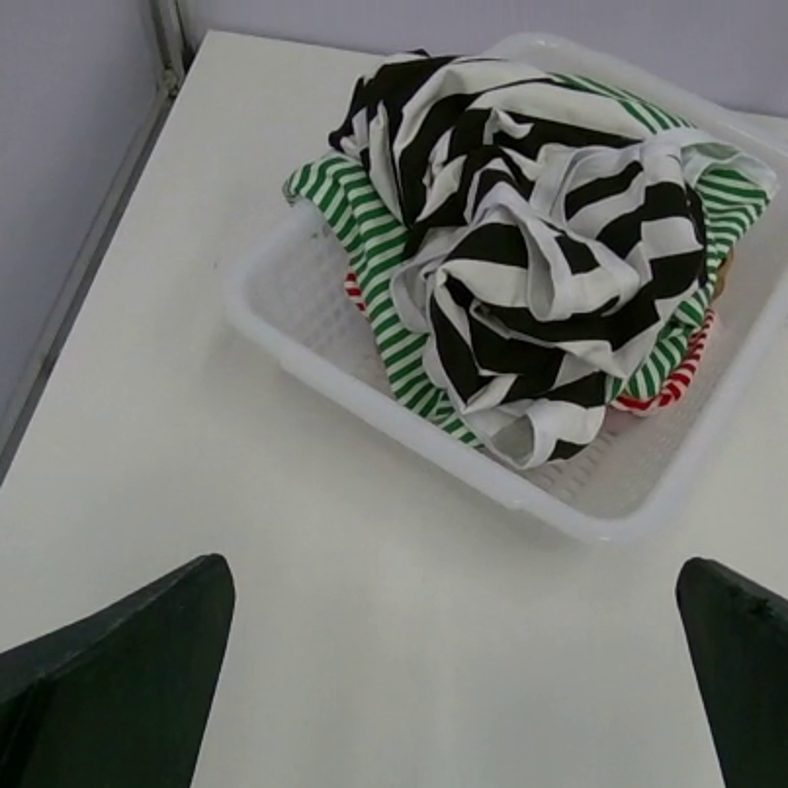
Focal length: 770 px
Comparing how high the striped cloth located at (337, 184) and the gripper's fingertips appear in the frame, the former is higher.
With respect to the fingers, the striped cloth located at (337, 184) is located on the left.
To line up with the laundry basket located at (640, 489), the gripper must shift right.
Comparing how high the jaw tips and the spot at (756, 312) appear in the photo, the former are lower.
